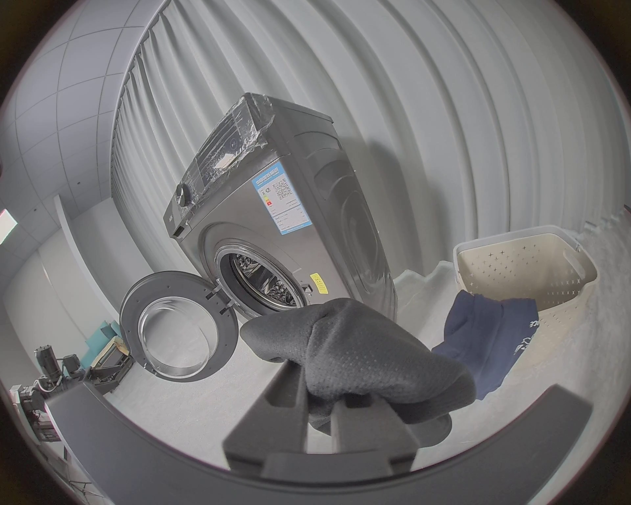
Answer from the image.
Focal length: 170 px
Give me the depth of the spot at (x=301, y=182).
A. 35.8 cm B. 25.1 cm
B.
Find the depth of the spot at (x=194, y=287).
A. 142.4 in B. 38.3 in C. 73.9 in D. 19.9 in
D.
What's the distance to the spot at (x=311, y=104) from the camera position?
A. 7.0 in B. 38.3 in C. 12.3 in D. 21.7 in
D.
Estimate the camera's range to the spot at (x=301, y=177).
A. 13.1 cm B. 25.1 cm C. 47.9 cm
B.
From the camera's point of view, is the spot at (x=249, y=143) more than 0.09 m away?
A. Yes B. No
A.
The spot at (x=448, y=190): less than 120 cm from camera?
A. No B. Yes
B.
